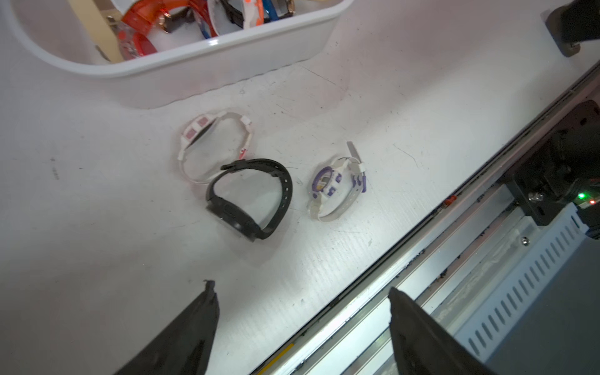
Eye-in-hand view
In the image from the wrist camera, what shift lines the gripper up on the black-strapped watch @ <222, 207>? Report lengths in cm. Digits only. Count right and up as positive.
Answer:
[-5, +1]
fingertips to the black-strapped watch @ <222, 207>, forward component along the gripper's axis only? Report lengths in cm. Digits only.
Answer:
6
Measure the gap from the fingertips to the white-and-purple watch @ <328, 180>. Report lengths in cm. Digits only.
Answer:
10
